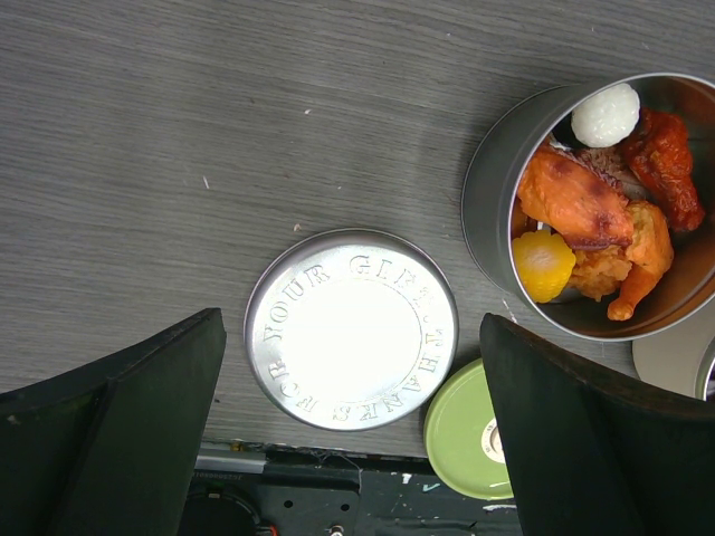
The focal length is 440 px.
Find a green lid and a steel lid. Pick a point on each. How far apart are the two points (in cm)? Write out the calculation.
Green lid: pixel (463, 443), depth: about 30.0 cm
Steel lid: pixel (351, 326), depth: about 26.4 cm
Offset across the image: about 11.5 cm
Depth offset = 30.0 - 26.4 = 3.6 cm
Straight-line distance = sqrt(offset across the image^2 + depth offset^2) = sqrt(11.5^2 + 3.6^2) = 12.1 cm
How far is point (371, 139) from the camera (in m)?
0.25
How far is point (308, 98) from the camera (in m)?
0.24
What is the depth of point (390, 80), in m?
0.24
